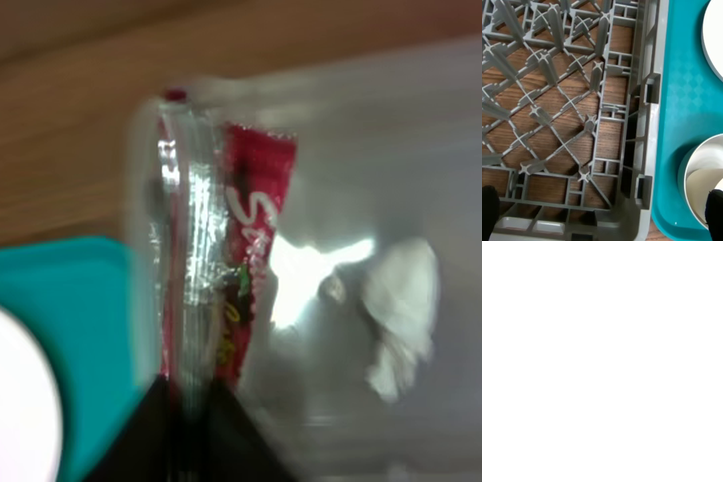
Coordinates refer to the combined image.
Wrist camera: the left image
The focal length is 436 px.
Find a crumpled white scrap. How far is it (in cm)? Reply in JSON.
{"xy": [403, 316], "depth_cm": 23.6}
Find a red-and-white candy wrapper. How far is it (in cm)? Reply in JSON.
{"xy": [212, 254], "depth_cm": 8.3}
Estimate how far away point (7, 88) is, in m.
0.37
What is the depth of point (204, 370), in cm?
8.1
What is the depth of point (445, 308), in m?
0.26
